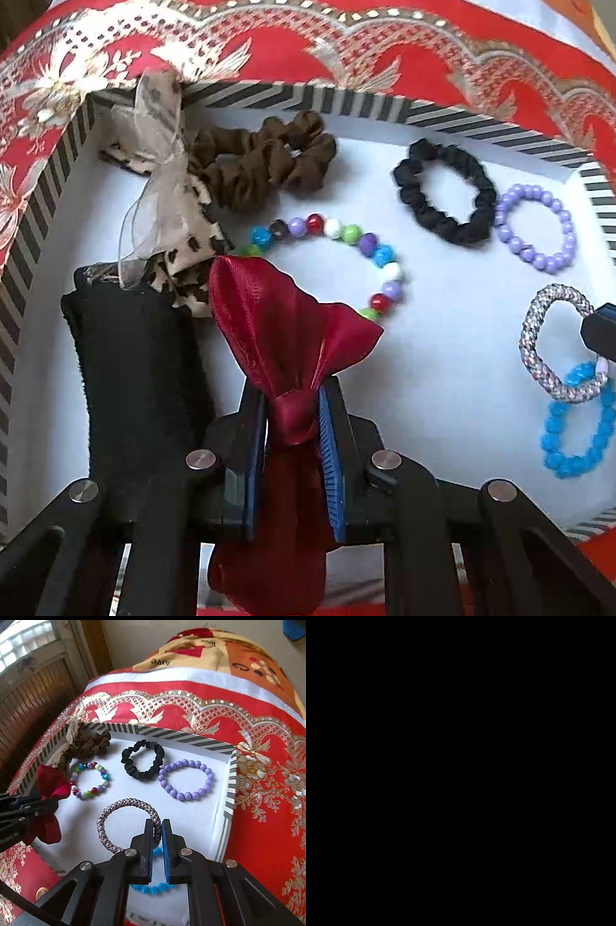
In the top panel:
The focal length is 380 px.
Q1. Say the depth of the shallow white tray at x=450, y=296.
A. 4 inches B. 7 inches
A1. B.

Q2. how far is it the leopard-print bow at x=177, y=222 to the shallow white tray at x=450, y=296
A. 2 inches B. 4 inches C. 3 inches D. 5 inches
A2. D.

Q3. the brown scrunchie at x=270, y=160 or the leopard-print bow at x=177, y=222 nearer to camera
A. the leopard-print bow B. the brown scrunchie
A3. A.

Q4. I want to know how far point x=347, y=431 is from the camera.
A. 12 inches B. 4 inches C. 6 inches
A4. B.

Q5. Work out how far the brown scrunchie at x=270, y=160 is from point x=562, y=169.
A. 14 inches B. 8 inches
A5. B.

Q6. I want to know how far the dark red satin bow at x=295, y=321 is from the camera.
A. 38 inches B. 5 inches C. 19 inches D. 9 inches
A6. B.

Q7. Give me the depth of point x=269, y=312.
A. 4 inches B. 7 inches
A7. A.

